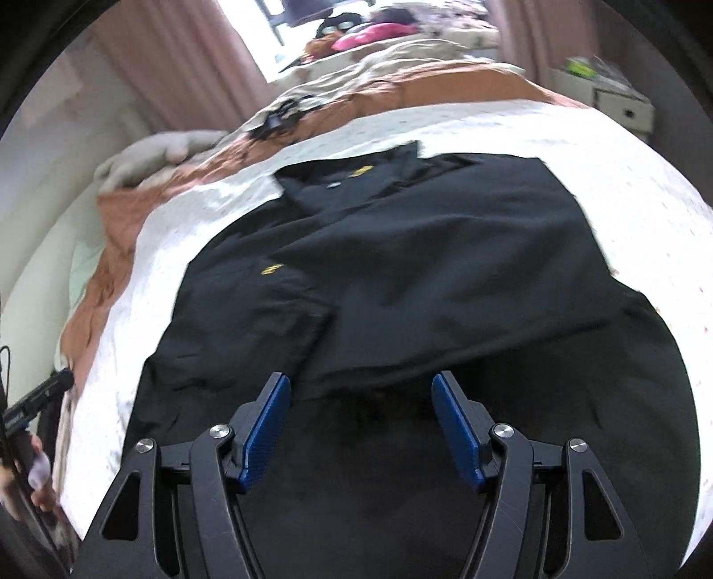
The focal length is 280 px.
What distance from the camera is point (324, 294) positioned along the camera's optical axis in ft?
0.863

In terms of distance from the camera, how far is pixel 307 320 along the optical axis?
248 mm

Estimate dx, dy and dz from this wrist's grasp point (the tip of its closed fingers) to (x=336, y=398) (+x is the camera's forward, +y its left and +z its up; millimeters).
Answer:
(64, 18, -31)

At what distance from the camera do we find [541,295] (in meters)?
0.161

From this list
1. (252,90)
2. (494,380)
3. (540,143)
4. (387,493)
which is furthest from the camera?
(252,90)

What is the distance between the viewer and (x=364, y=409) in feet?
0.593

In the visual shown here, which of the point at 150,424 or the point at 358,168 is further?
the point at 358,168

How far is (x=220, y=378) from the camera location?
246mm

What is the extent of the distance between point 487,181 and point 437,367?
0.216 meters

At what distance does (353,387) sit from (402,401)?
3.7cm

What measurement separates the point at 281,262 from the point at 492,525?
0.319 m

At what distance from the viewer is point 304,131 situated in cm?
52.0

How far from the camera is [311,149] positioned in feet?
1.644

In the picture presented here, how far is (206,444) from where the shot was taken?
0.065 meters

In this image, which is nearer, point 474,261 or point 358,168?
point 474,261

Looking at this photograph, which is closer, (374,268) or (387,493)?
(387,493)

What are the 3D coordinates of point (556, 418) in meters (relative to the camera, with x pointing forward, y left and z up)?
(0.128, -0.121, -0.069)

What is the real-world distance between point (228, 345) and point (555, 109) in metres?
0.717

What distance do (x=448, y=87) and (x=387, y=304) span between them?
521 millimetres

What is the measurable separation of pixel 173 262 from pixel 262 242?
344mm

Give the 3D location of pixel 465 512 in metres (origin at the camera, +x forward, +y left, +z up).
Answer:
(0.116, -0.060, -0.117)

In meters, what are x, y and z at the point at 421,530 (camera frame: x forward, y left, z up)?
(0.117, -0.036, -0.129)

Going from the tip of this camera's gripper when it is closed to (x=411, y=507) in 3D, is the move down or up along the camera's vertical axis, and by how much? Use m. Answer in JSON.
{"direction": "down", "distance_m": 0.082}

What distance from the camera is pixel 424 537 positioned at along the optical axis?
11.4cm

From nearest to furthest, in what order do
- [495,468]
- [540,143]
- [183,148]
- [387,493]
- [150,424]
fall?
[495,468]
[387,493]
[150,424]
[540,143]
[183,148]

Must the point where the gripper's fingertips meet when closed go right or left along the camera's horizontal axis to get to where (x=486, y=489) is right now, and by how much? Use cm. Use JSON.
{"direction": "right", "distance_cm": 3.5}

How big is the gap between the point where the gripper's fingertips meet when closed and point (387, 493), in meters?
0.079
